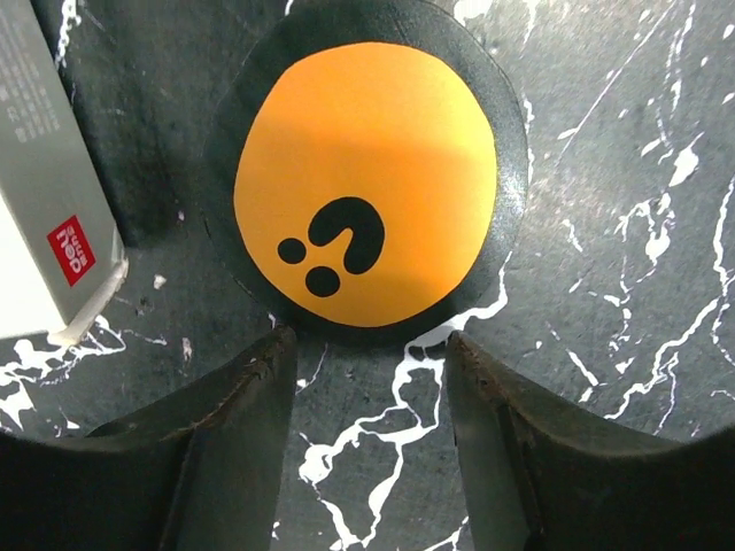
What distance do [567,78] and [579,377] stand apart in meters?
0.091

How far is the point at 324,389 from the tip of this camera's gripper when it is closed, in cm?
2.5

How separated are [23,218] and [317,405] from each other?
100 mm

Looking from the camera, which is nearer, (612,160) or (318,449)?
(612,160)

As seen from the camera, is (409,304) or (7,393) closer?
(409,304)

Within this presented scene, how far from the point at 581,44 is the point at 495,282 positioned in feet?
0.206

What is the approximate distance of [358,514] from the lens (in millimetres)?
191

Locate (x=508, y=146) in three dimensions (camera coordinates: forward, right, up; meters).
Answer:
(0.121, 0.035, 0.032)

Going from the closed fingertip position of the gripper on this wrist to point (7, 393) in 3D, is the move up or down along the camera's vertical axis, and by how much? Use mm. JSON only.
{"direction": "down", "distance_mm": 20}

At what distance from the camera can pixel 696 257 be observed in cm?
13.5

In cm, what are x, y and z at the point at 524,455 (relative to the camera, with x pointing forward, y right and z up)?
(7.2, 2.3, -2.6)

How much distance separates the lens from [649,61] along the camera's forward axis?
0.111m

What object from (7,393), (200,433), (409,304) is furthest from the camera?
(7,393)

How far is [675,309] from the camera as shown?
0.143m

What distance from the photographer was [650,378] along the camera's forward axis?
0.156 m

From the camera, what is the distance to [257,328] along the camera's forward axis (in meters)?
0.149

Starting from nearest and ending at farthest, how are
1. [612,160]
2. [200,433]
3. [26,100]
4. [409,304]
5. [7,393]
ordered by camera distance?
[200,433] → [26,100] → [612,160] → [409,304] → [7,393]

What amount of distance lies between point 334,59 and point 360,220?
39 millimetres

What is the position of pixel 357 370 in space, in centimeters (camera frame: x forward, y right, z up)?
(15.6, -0.3, -3.0)

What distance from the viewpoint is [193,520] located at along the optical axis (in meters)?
0.062

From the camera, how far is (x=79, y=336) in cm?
11.1

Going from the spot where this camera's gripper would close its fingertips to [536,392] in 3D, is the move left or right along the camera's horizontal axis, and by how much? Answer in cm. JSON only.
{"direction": "right", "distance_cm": 3.2}

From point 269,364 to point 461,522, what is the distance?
0.128 m

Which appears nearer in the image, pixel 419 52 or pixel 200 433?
pixel 200 433

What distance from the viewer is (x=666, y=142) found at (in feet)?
0.393

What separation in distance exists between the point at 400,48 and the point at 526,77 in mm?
30

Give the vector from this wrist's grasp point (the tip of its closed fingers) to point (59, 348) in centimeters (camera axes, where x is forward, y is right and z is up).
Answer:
(0.5, -9.6, -0.3)
